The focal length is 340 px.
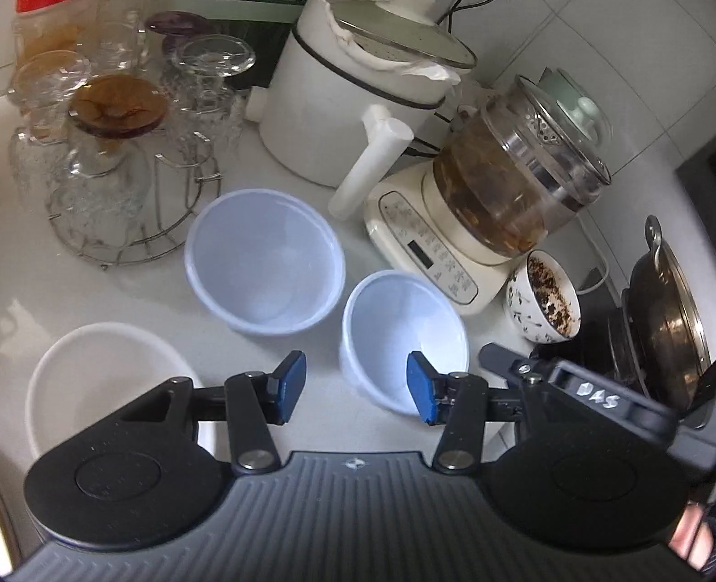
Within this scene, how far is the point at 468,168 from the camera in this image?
309mm

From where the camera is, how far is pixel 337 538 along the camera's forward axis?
0.04m

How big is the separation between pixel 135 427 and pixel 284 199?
23.1 cm

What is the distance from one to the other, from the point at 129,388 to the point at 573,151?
0.40m

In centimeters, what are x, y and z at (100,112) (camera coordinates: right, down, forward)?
(-13.3, -9.0, 11.9)

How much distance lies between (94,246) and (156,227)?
57 mm

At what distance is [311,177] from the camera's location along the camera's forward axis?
1.114 feet

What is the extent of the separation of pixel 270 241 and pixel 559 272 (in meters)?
0.38

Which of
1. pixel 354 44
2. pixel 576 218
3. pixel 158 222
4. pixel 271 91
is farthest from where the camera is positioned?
pixel 576 218

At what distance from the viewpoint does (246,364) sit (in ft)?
0.80

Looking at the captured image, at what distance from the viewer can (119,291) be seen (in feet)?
0.70

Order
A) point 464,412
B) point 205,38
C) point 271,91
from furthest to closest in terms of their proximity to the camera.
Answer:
point 271,91
point 205,38
point 464,412

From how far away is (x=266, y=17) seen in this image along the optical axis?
262 mm

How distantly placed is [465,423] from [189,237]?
20.9 cm

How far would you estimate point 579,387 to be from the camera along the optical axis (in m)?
0.15

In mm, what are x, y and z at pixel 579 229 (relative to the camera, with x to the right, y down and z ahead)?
(547, -148, 704)

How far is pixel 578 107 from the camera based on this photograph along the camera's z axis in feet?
0.82

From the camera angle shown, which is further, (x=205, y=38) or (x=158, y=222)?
(x=158, y=222)

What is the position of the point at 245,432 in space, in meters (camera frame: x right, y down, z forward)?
(-0.026, 0.032, 0.071)

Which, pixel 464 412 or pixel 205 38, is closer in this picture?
pixel 464 412

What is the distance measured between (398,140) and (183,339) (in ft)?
0.71

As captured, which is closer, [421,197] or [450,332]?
[450,332]

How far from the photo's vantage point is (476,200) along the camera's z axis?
31.5cm
